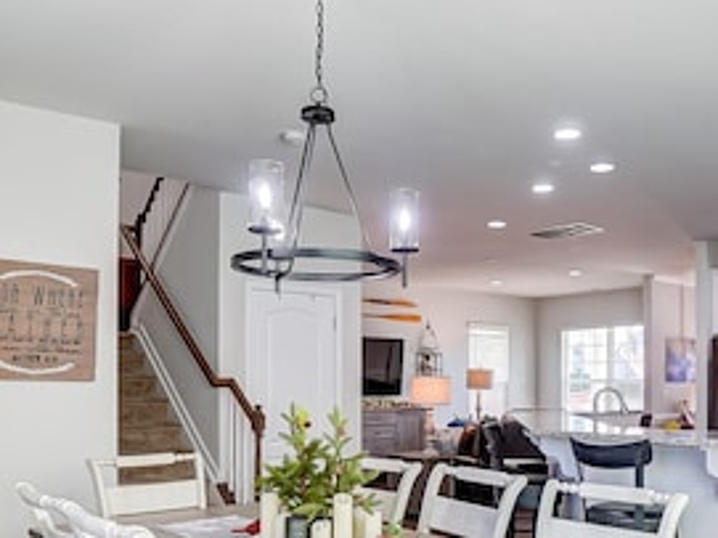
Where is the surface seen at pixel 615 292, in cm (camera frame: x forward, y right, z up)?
(1171, 380, -35)

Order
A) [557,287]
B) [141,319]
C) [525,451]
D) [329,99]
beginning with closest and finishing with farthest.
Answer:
[329,99]
[525,451]
[141,319]
[557,287]

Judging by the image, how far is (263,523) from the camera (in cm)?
260

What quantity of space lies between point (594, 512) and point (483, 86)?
6.75ft

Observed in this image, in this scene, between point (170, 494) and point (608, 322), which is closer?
point (170, 494)

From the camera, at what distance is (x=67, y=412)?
4.44 metres

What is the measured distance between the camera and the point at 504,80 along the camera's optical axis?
3.84 meters

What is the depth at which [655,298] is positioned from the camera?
10.5 metres

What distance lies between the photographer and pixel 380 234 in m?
7.63

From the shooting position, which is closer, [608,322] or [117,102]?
[117,102]

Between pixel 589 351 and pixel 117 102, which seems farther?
pixel 589 351

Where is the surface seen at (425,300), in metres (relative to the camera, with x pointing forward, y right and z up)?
(11.73, 0.99, -0.48)

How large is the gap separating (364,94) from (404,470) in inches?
72.9

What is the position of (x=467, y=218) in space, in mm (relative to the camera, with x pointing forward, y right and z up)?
(6838, 926, 398)

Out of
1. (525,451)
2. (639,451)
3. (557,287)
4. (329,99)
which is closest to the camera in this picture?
(639,451)

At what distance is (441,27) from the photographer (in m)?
3.34

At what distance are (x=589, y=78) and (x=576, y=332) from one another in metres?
9.10

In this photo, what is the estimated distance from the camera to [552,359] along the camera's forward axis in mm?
12614

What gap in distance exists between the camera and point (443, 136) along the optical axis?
15.3 feet

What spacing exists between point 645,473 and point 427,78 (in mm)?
2095

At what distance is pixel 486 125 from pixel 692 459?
6.70ft

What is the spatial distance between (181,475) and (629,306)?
7.91 meters

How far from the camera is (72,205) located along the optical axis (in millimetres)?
4595
